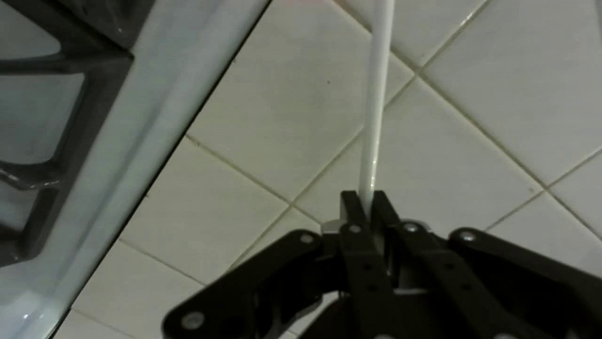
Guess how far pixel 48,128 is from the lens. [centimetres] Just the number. 21.7
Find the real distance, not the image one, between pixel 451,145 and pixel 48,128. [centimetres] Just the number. 24.6
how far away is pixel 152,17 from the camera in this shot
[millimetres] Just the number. 178
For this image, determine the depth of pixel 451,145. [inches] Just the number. 7.8
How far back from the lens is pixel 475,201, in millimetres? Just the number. 217
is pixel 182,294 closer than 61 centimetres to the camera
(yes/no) Yes
